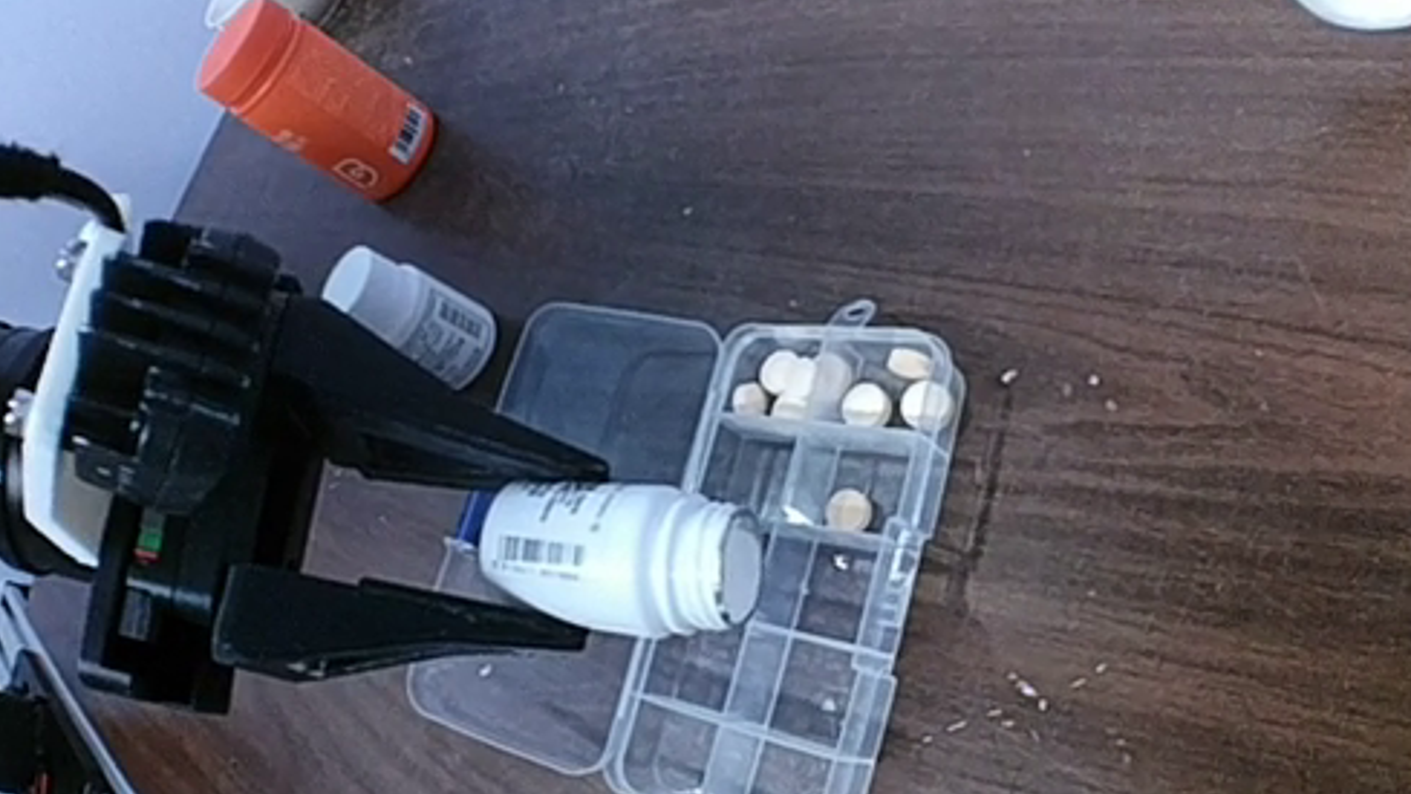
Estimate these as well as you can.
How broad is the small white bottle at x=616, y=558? 30 mm
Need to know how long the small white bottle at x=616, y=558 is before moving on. 60 mm
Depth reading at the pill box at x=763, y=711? 230 mm
